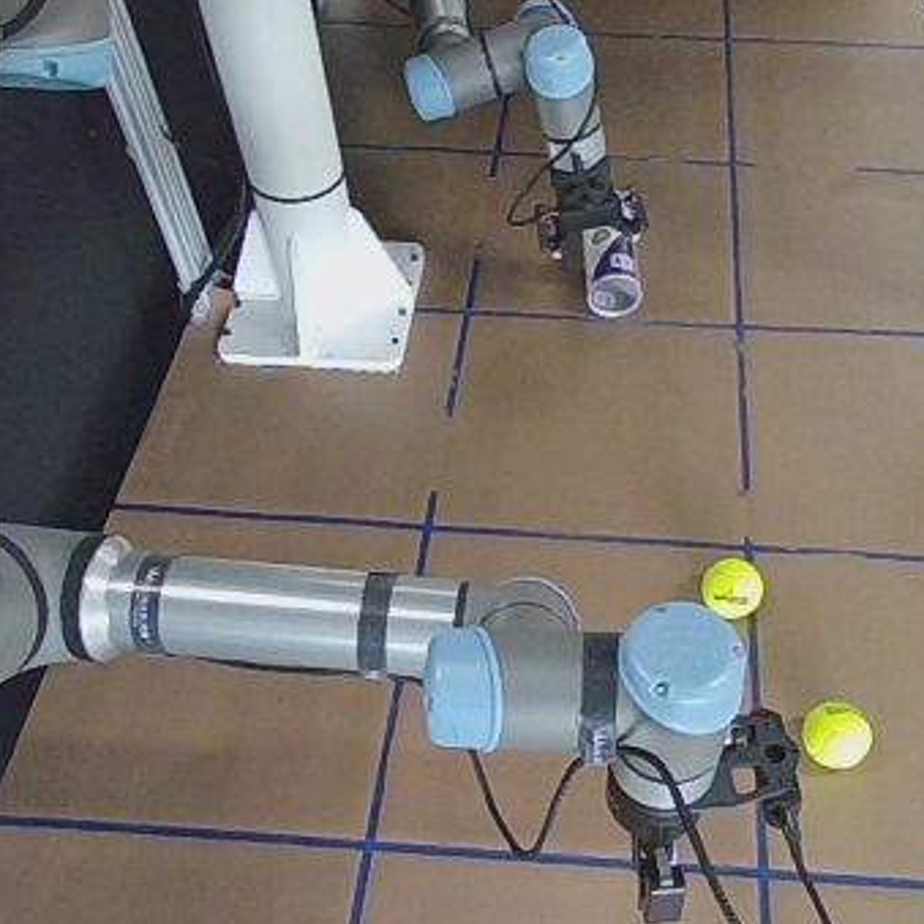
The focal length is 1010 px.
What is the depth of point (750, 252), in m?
1.564
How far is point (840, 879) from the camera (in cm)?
100.3
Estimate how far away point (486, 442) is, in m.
1.336
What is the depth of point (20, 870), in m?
1.006
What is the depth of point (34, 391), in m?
1.222
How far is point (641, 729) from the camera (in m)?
0.603
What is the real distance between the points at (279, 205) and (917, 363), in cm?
89.0
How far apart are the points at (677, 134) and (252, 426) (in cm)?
92.0
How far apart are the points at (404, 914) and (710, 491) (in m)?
0.632
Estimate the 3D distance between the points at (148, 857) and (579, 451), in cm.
70.0
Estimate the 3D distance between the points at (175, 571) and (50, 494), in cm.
68.9
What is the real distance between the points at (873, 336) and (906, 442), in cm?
20.7
